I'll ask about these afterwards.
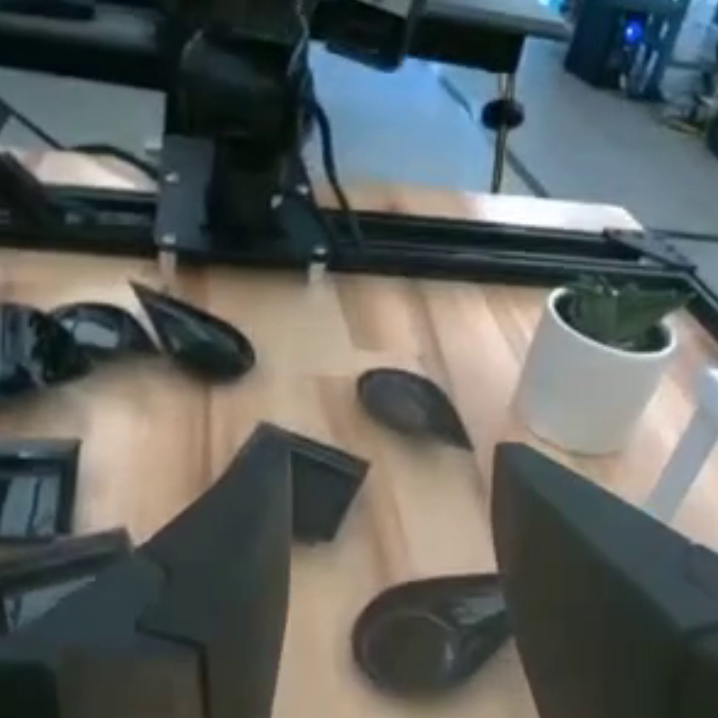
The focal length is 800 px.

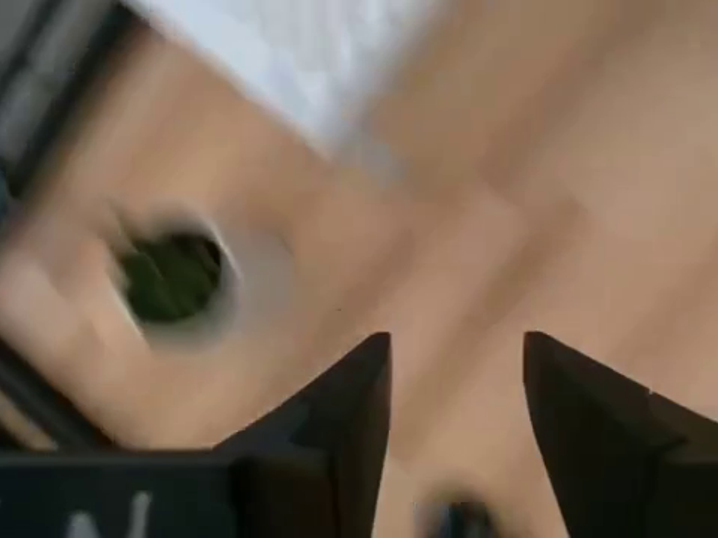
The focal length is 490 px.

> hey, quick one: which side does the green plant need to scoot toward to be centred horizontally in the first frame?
Left
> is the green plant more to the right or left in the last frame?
Left
